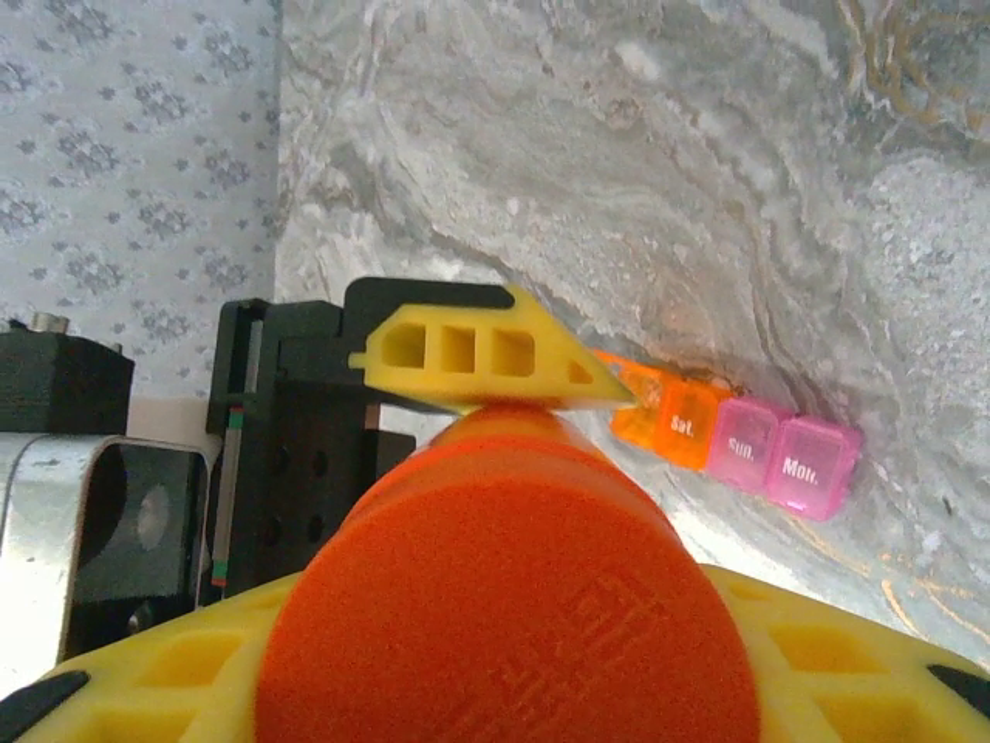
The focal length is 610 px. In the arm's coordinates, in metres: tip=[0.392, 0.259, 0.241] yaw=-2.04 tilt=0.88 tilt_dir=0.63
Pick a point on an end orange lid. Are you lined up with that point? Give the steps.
End orange lid: at (506, 595)
Spot straight below the gripper: (902, 420)
Gap right in the picture ≈ 0.026 m (measured parallel to the ground, though from here the point appears left of the landing spot)
Gap up in the picture ≈ 0.018 m (measured parallel to the ground, though from here the point appears below the landing spot)
Picture right, in the arm's axes = (cos(yaw), sin(yaw)) = (cos(-2.04), sin(-2.04)) = (-0.452, -0.892)
Picture up, in the arm's axes = (-sin(yaw), cos(yaw)) = (0.892, -0.452)
Move = gap right × picture right + gap up × picture up = 0.026 × (-0.452, -0.892) + 0.018 × (0.892, -0.452) = (0.004, -0.031) m
Goal = tip + move = (0.392, 0.259) + (0.004, -0.031) = (0.396, 0.228) m
Distance to move = √(0.004² + (-0.031)²) = 0.031 m
Lined up (within 0.02 m)? 0.031 ≥ 0.02, so no
